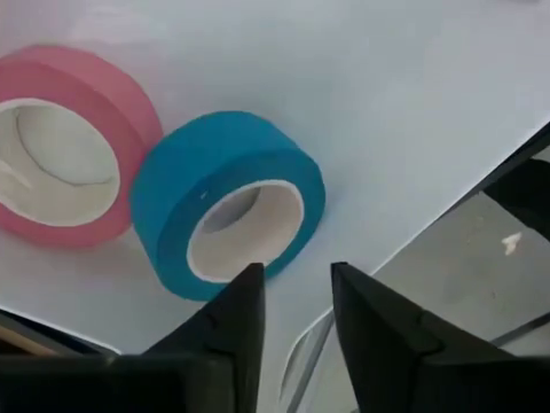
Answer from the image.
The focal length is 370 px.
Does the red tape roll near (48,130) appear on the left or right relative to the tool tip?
Left

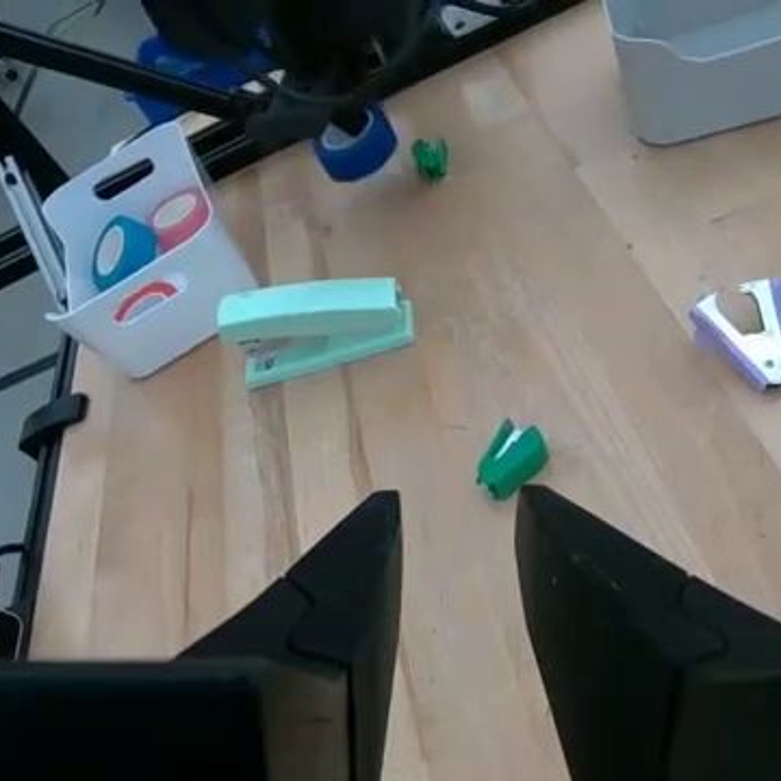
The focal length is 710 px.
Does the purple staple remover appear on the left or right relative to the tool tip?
Right

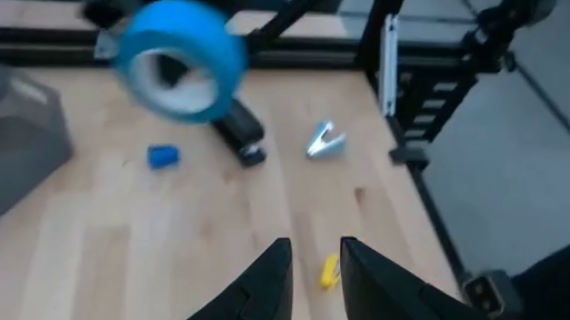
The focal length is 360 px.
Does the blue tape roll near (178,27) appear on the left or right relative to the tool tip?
Left

